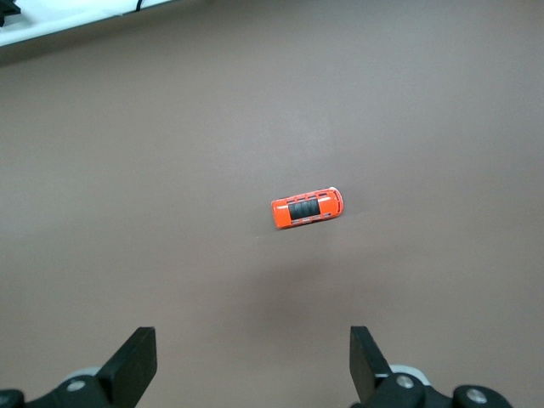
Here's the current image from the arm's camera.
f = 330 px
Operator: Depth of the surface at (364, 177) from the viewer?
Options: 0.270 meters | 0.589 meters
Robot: 0.589 meters
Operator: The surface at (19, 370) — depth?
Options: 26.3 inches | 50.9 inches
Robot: 26.3 inches
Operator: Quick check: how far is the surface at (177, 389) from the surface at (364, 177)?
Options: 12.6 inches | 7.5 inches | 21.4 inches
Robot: 21.4 inches
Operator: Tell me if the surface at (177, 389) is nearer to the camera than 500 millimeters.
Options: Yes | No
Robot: No
